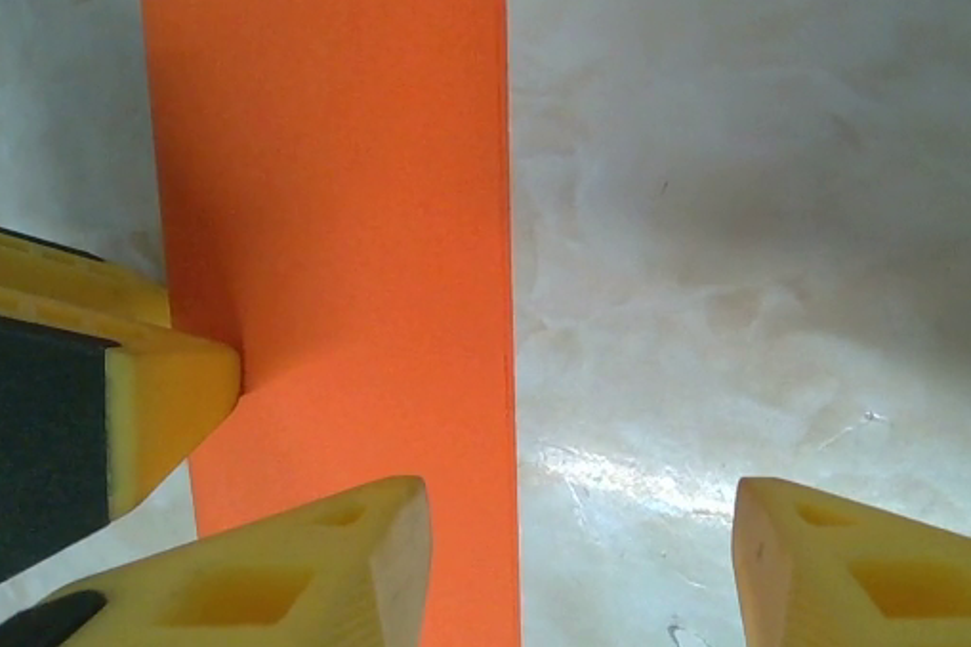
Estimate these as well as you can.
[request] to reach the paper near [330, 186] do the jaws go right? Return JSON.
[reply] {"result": false}
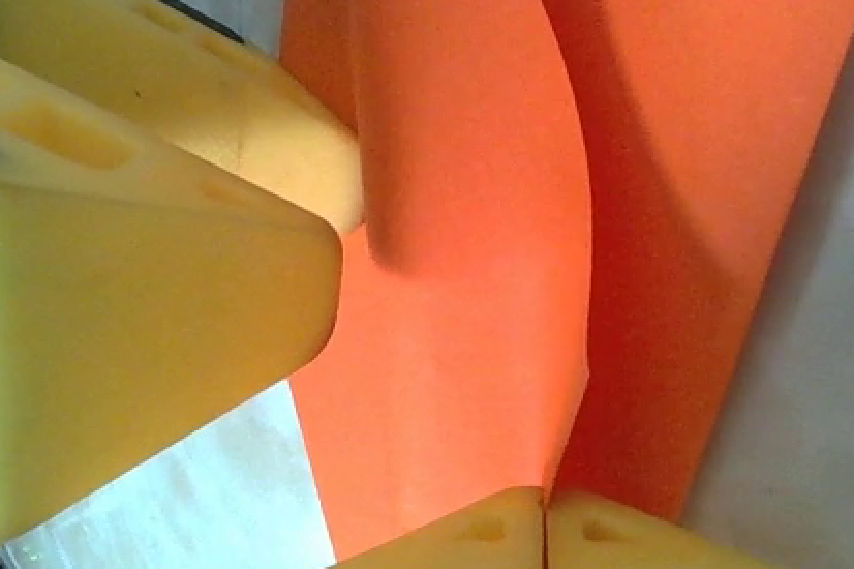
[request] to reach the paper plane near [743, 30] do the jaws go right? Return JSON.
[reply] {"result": true}
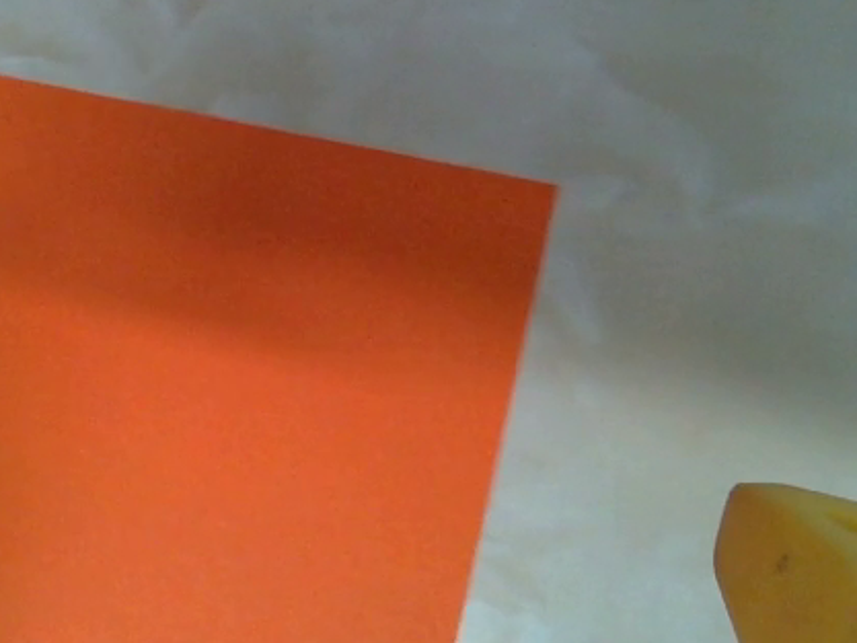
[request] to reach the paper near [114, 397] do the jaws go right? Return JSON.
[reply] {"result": false}
